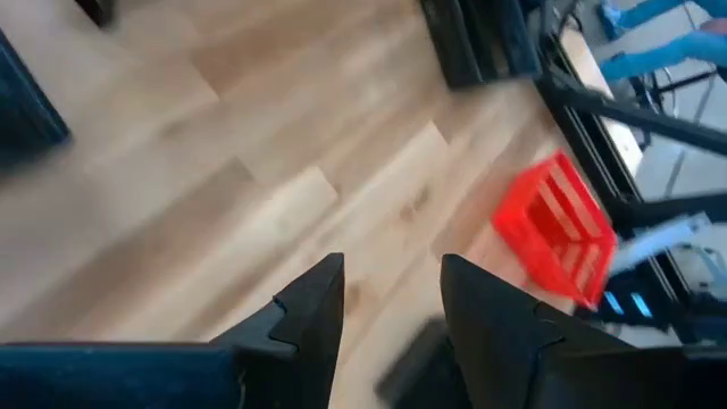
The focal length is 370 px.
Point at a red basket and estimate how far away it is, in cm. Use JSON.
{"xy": [549, 220], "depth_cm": 47.0}
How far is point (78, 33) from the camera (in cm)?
24.2
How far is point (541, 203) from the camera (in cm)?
46.4
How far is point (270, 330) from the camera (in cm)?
6.2
